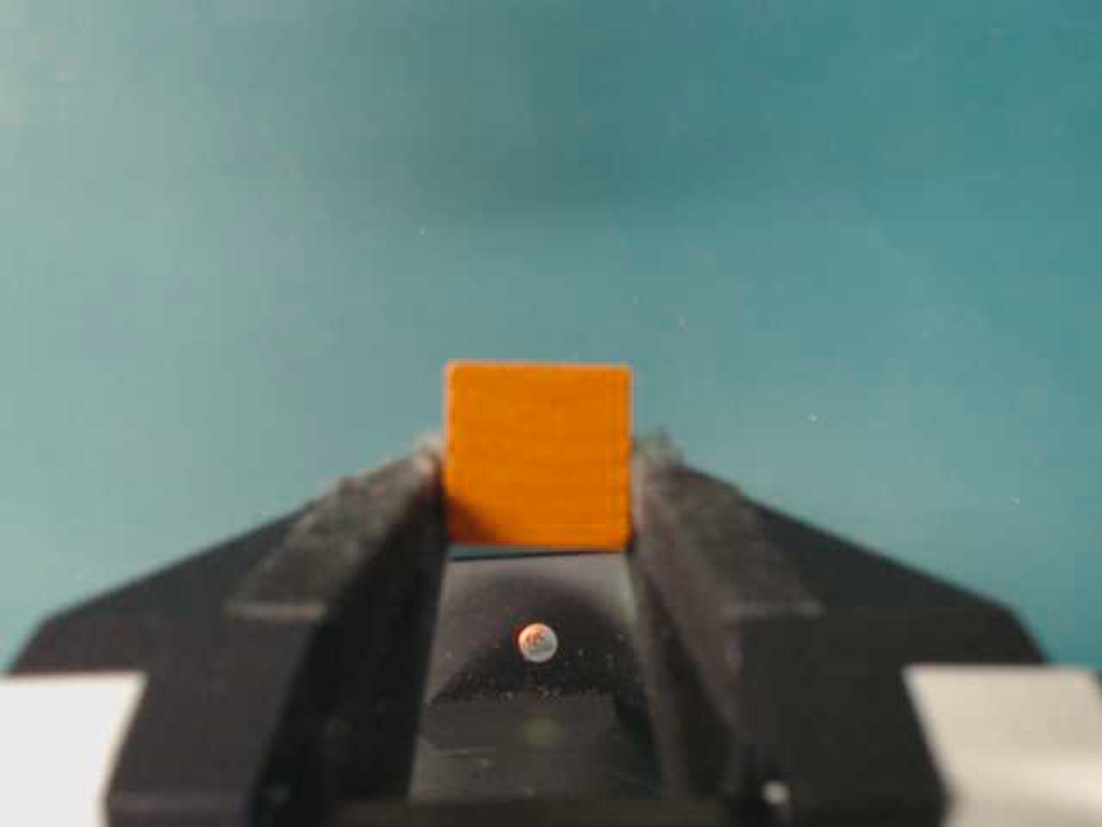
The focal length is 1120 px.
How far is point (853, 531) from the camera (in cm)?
32.1
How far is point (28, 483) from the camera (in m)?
0.312
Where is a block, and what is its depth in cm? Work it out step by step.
Location: (538, 457)
Endpoints: (446, 454), (629, 458)
Apparent size = √((629 - 446)² + (458 - 454)²) = 183 px
Physical size ≈ 2.4 cm
Distance from the camera = focal length · physical size / apparent size = 1120 · 2.4 / 183 = 14.7 cm
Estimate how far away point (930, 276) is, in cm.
32.2
